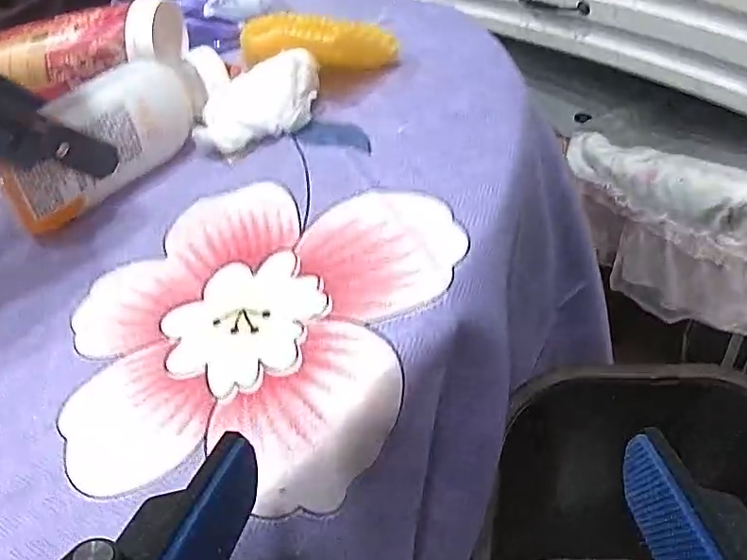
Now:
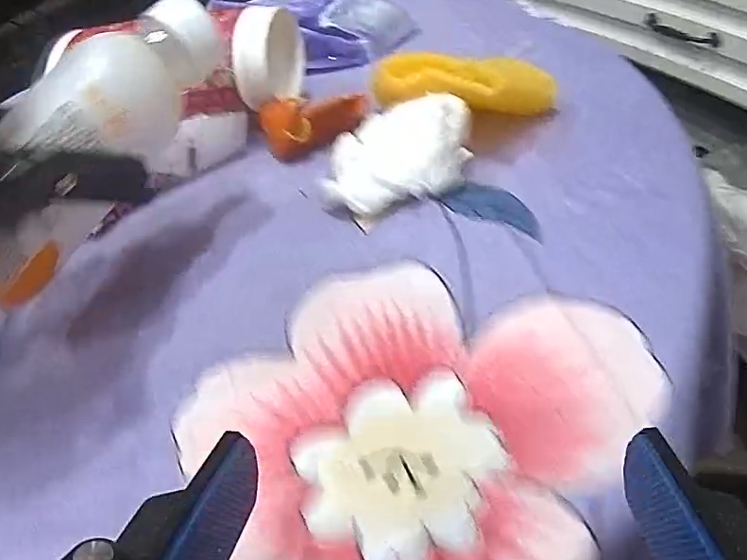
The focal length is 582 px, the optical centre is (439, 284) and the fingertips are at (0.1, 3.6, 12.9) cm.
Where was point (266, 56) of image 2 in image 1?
[153, 40]
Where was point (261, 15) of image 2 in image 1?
[147, 5]
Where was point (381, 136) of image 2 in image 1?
[243, 88]
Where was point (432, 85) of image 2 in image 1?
[283, 42]
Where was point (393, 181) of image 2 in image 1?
[254, 124]
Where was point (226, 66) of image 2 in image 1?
[121, 52]
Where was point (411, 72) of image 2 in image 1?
[265, 31]
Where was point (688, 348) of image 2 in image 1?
[491, 215]
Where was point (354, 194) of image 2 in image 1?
[222, 137]
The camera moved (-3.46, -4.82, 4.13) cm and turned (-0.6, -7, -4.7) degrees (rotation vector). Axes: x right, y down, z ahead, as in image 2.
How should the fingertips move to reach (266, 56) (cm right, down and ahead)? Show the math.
In image 1: (153, 40)
Lens distortion: too large to triangulate
Depth ≈ 29.1 cm
Right of the camera ≈ -9.4 cm
Down from the camera ≈ -12.5 cm
From the fingertips = (right, down, depth) - fingertips = (-9.4, -12.5, 29.1) - (0.1, 3.6, 12.9) = (-9.5, -16.1, 16.2) cm
Between the fingers? no
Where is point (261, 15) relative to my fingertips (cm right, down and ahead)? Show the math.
In image 1: (147, 5)
Lens distortion: too large to triangulate
Depth ≈ 29.0 cm
Right of the camera ≈ -10.0 cm
Down from the camera ≈ -15.0 cm
From the fingertips = (right, down, depth) - fingertips = (-10.0, -15.0, 29.0) - (0.1, 3.6, 12.9) = (-10.1, -18.6, 16.1) cm
Between the fingers? no
